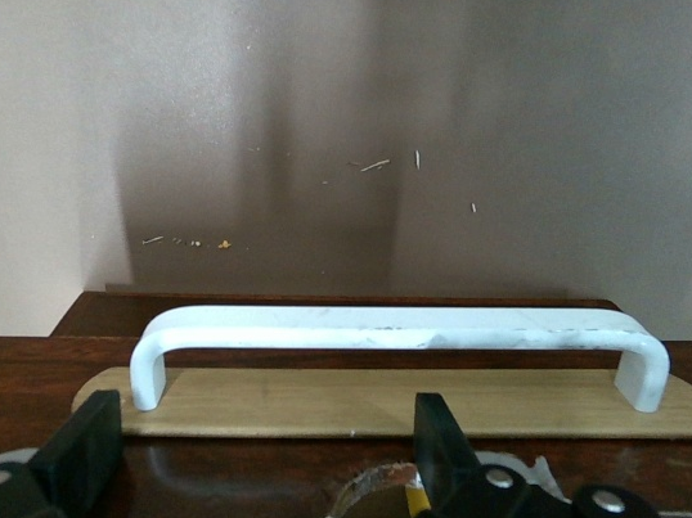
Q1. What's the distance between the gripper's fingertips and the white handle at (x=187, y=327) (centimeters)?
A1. Around 3.9 cm.

